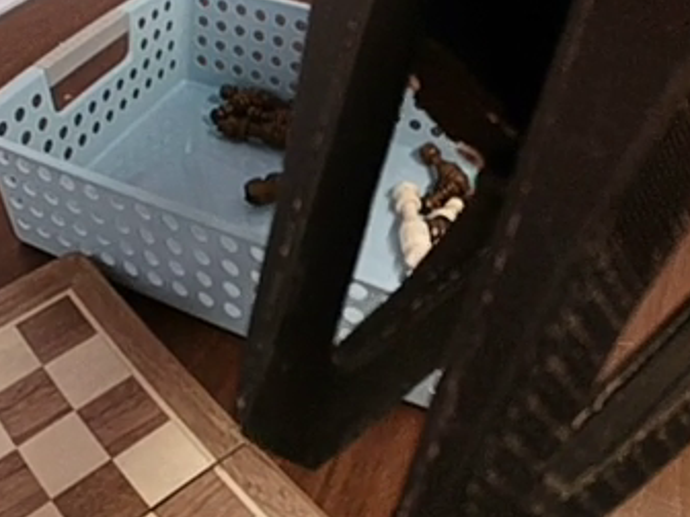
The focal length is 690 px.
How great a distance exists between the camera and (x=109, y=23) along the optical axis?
0.393 meters

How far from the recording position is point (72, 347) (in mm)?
300

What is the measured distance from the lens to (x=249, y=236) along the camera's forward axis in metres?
0.280

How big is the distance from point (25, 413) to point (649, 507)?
29.3cm

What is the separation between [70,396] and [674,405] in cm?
26.9

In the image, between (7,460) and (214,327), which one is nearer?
(7,460)

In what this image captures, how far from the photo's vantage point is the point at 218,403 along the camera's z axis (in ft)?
1.044

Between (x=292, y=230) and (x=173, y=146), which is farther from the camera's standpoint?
(x=173, y=146)

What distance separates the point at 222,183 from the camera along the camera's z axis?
420 mm

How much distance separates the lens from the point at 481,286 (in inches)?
2.41

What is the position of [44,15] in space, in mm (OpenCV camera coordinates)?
(-275, -222, 566)

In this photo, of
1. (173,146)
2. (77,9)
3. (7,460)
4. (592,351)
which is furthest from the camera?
(77,9)

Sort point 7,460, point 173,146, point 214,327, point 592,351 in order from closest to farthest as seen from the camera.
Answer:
point 592,351
point 7,460
point 214,327
point 173,146

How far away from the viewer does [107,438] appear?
0.270 meters

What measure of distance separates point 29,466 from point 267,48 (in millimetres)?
312

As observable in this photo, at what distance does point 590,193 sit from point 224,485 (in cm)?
24.0

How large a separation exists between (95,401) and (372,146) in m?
0.235

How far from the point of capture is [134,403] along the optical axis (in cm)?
28.4

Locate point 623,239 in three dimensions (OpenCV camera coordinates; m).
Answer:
(0.023, -0.002, 0.053)

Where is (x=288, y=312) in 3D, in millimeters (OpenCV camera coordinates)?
(-7, 7, 86)

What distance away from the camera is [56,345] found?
30.0 cm

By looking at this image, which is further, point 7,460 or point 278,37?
point 278,37
